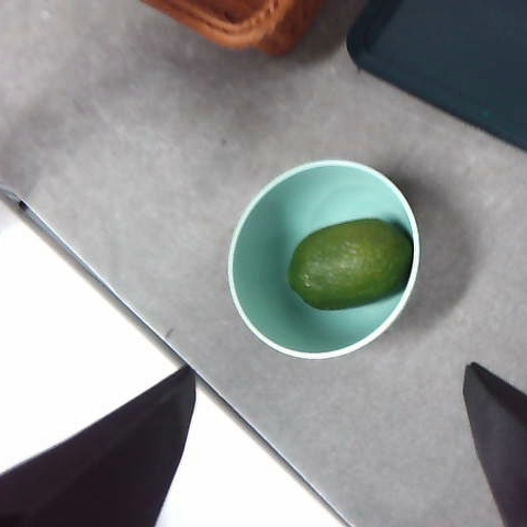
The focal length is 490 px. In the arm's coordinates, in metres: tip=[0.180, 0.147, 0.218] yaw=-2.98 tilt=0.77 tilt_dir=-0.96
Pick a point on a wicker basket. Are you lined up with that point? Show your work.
Wicker basket: pixel (268, 24)
Where the gripper would land if it went straight down: (455, 403)
Offset right in the picture ~ -0.095 m
Offset up in the picture ~ 0.242 m
Picture right, in the arm's axes = (cos(yaw), sin(yaw)) = (cos(-2.98), sin(-2.98)) = (-0.987, -0.161)
Picture up, in the arm's axes = (-sin(yaw), cos(yaw)) = (0.161, -0.987)
Move = offset right * picture right + offset up * picture up = -0.095 * (-0.987, -0.161) + 0.242 * (0.161, -0.987) = (0.133, -0.224) m
Goal = tip + move = (0.180, 0.147) + (0.133, -0.224) = (0.313, -0.077) m
Length of the move = sqrt(0.133**2 + (-0.224)**2) = 0.261 m
Lined up (within 0.02 m)? 0.261 >= 0.02, so no
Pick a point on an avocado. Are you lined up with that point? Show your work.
Avocado: pixel (348, 264)
Where the gripper would land if it went straight down: (455, 403)
Offset right in the picture ~ -0.048 m
Offset up in the picture ~ 0.077 m
Picture right, in the arm's axes = (cos(yaw), sin(yaw)) = (cos(-2.98), sin(-2.98)) = (-0.987, -0.161)
Picture up, in the arm's axes = (-sin(yaw), cos(yaw)) = (0.161, -0.987)
Move = offset right * picture right + offset up * picture up = -0.048 * (-0.987, -0.161) + 0.077 * (0.161, -0.987) = (0.060, -0.068) m
Goal = tip + move = (0.180, 0.147) + (0.060, -0.068) = (0.240, 0.079) m
Length of the move = sqrt(0.060**2 + (-0.068)**2) = 0.091 m
Lined up (within 0.02 m)? 0.091 >= 0.02, so no
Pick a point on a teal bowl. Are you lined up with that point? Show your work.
Teal bowl: pixel (318, 194)
Where the gripper would land if it went straight down: (455, 403)
Offset right in the picture ~ -0.074 m
Offset up in the picture ~ 0.132 m
Picture right, in the arm's axes = (cos(yaw), sin(yaw)) = (cos(-2.98), sin(-2.98)) = (-0.987, -0.161)
Picture up, in the arm's axes = (-sin(yaw), cos(yaw)) = (0.161, -0.987)
Move = offset right * picture right + offset up * picture up = -0.074 * (-0.987, -0.161) + 0.132 * (0.161, -0.987) = (0.094, -0.118) m
Goal = tip + move = (0.180, 0.147) + (0.094, -0.118) = (0.274, 0.029) m
Length of the move = sqrt(0.094**2 + (-0.118)**2) = 0.151 m
Lined up (within 0.02 m)? 0.151 >= 0.02, so no
